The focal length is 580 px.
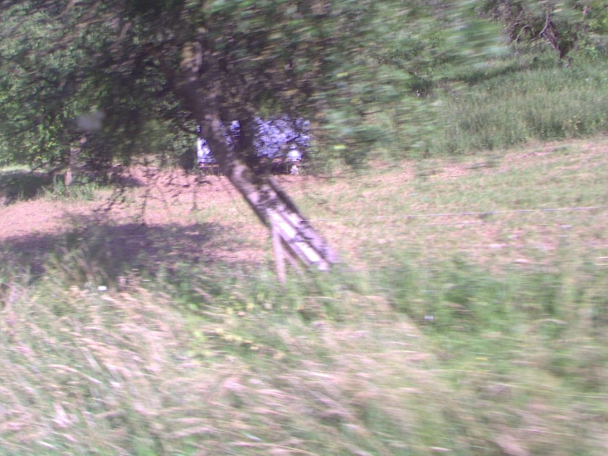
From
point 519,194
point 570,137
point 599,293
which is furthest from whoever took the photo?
point 570,137

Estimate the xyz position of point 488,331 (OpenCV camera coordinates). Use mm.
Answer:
(1438, 795, 4778)

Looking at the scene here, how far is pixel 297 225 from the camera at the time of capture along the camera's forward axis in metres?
6.55

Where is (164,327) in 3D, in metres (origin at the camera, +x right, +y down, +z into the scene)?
(-1.16, 0.79, 4.64)

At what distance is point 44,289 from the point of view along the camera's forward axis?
6.44m

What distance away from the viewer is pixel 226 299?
6.02 meters

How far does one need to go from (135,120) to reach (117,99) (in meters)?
0.68

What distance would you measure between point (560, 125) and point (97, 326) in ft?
72.9

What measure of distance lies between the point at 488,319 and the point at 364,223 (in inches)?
354

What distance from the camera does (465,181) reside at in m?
17.4

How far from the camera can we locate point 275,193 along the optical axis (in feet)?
21.9

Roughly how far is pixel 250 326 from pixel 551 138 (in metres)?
20.8

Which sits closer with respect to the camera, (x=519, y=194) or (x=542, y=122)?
(x=519, y=194)

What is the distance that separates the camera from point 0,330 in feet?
16.6

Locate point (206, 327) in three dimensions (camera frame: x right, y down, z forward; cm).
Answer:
(-82, 81, 477)

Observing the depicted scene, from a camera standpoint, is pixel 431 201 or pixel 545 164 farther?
pixel 545 164

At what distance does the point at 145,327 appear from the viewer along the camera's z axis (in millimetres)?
5145

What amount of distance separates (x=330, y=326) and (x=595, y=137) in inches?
799

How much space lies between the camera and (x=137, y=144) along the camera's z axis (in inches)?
234

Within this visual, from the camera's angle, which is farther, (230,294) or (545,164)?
(545,164)

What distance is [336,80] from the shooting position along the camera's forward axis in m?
3.71

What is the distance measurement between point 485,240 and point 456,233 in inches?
34.9

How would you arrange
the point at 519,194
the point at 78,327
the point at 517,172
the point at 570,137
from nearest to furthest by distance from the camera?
the point at 78,327
the point at 519,194
the point at 517,172
the point at 570,137
